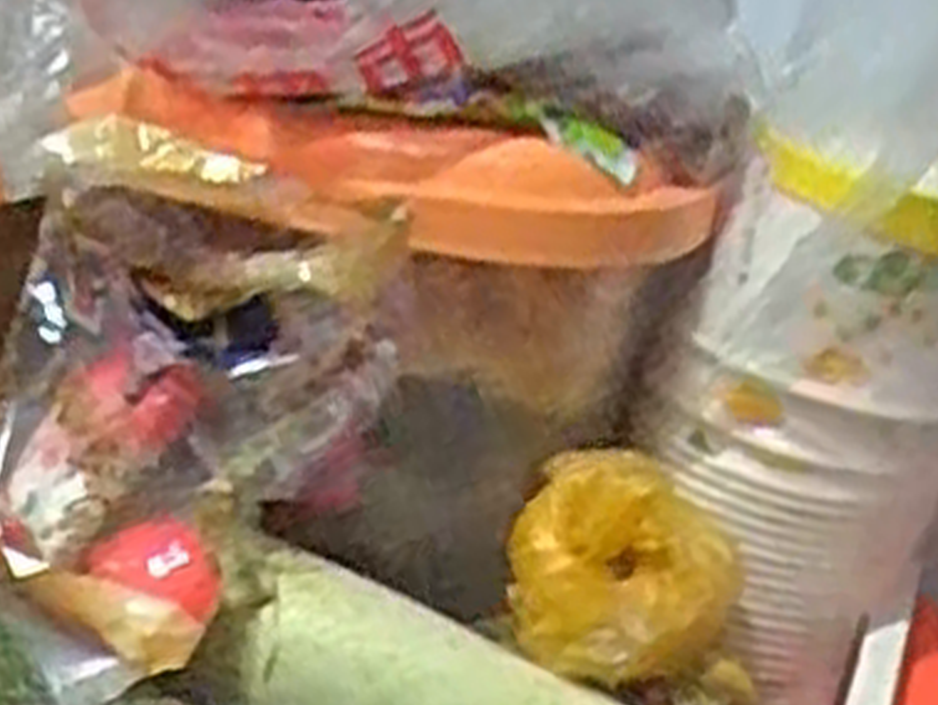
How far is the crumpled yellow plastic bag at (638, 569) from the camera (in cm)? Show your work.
Edges: (619, 449), (619, 688)
Actual size ≈ 9.9 cm
Apparent size = 688 - 449 = 239 px
Focal length ≈ 1710 px
Distance = focal length * actual size / apparent size = 1710 * 9.9 / 239 = 70.8 cm
